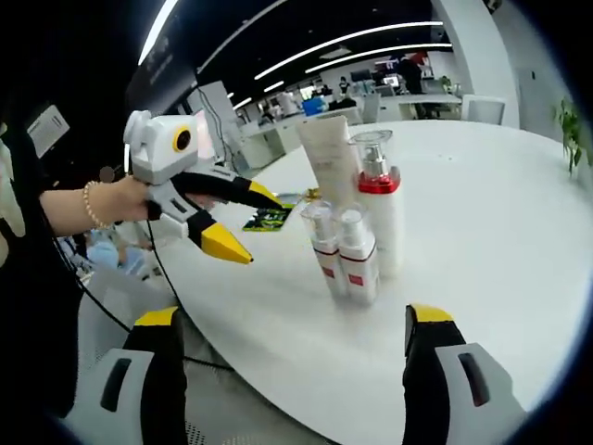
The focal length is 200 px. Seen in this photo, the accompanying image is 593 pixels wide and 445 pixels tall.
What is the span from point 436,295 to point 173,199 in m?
0.305

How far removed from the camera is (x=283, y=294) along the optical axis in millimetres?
261

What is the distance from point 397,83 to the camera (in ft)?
10.607

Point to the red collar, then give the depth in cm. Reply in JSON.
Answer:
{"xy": [379, 184], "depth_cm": 15.7}

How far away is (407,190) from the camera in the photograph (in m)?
0.345

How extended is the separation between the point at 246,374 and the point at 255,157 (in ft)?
12.630

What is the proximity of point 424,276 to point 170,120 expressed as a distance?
1.102 ft

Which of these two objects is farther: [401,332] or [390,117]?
[390,117]

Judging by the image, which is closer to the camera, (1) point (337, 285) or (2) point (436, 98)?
(1) point (337, 285)

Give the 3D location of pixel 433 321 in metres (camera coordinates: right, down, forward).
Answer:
(0.066, 0.046, 0.067)

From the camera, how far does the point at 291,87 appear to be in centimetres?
452.3

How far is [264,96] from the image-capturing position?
4642 millimetres

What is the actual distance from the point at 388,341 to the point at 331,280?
0.094 meters

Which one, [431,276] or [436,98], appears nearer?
[431,276]

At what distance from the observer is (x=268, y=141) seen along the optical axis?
3.682 metres

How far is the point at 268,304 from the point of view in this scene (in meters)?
0.255

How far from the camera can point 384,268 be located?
21.1 centimetres

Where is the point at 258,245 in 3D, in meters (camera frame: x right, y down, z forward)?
(-0.070, 0.043, 0.385)
